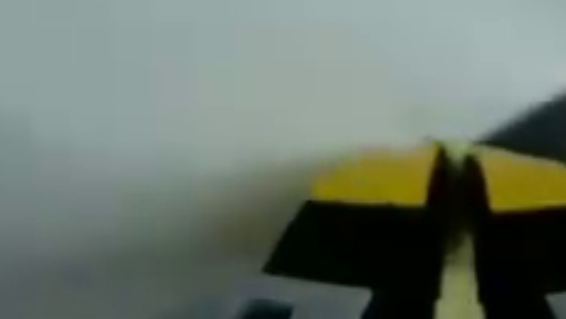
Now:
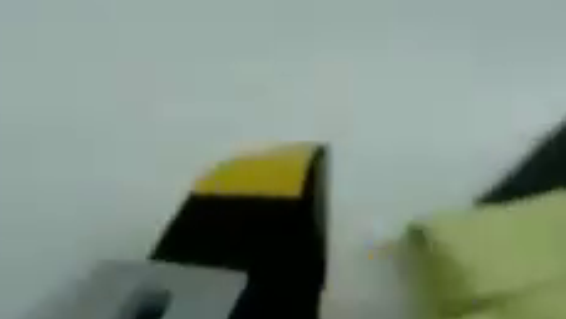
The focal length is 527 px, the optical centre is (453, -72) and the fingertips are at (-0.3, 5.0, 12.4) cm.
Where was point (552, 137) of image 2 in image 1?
[553, 104]
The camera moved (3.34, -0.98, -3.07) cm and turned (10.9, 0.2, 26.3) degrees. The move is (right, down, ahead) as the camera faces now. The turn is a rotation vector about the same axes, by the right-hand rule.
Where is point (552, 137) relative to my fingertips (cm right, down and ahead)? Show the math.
Same point in image 1: (553, 104)
Lens distortion: large, but it has little effect on this depth
With the camera's turn undone = (553, 104) rotated by (-10.9, -0.2, -26.3) degrees = (655, 151)
Disparity in x = 655 − 552 = 103 px
Pixels from centre = 655 − 453 = 202 px
Depth = (focal length × move right − pixels from centre × move ahead) / disparity = (527 × 3.34 − 202 × (-3.07)) / 103 = (1760.18 − (-620.14)) / 103 = 2380.32 / 103 = 23.1 cm
Right of the camera ≈ 4.7 cm
Down from the camera ≈ 9.8 cm
From the fingertips = (right, down, depth) − fingertips = (4.7, 9.8, 23.1) − (-0.3, 5.0, 12.4) = (5.0, 4.8, 10.7) cm
Between the fingers? no
